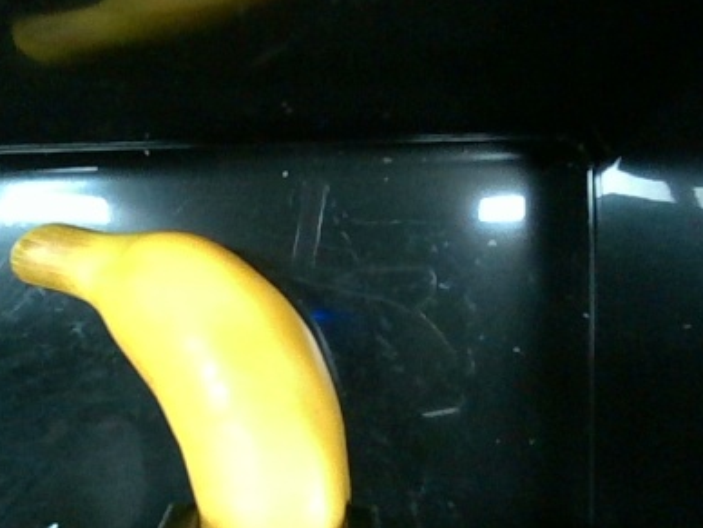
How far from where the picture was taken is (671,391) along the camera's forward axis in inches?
6.41

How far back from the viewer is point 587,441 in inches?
7.53

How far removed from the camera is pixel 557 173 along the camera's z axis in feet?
0.635

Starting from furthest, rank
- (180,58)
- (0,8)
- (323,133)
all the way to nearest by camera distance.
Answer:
(323,133) > (180,58) > (0,8)

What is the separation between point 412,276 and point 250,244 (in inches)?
1.76

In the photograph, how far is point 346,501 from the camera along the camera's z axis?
0.152 m

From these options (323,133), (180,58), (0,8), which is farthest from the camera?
(323,133)

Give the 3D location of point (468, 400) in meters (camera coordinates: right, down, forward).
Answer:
(0.031, 0.037, 0.191)

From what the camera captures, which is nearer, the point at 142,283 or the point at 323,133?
the point at 142,283

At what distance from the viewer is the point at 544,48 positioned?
0.474 feet

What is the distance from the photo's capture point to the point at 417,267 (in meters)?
0.192

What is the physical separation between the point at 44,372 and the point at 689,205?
16.8 cm

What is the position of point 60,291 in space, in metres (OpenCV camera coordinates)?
(-0.075, 0.007, 0.176)

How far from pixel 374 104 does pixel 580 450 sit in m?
0.107

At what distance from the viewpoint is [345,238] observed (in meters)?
0.192

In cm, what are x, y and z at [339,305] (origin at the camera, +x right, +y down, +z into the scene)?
(-0.3, 1.2, 19.1)

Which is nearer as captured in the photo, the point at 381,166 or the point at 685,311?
the point at 685,311

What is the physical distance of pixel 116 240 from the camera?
0.547 ft

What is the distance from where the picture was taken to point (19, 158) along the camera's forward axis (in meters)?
0.193

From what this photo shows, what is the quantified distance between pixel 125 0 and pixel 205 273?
0.195 ft

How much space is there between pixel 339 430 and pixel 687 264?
0.085 meters

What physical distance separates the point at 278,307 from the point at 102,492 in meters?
0.081

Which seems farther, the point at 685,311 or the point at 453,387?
the point at 453,387
